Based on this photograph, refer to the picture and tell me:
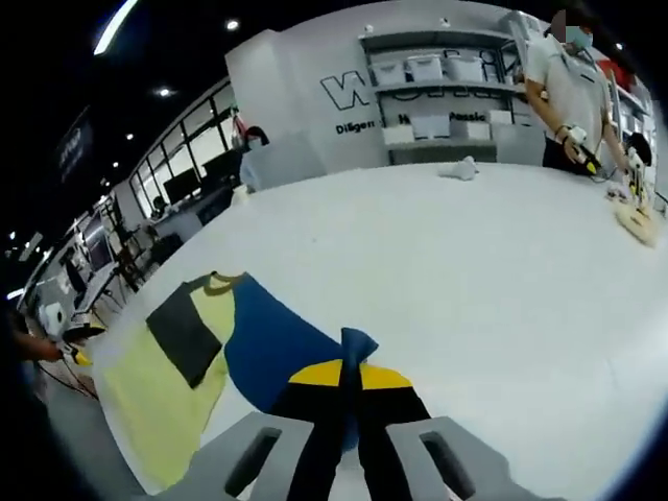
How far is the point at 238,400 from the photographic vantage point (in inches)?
8.08

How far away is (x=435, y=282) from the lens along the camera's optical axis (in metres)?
0.296

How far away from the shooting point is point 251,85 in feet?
6.038

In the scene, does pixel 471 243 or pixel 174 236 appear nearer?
pixel 471 243

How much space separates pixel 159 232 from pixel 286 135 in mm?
2102

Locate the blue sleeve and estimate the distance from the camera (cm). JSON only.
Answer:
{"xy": [266, 339], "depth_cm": 27.6}

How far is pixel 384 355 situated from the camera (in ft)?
0.745

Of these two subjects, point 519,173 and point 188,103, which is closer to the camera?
point 519,173

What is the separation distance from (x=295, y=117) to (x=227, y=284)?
2.415 meters

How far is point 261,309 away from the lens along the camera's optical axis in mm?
328

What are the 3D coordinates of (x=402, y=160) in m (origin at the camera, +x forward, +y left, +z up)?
(2.204, -0.616, 1.112)

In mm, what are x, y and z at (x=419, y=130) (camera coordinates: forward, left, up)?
(1743, -684, 1228)

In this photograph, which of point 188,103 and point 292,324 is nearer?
point 292,324

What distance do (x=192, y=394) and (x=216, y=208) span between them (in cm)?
234.8

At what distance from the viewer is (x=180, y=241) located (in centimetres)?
211.2

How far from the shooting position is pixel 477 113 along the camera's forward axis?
1.706 m

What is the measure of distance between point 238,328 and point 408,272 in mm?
276

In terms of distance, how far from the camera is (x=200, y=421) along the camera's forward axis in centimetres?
17.6
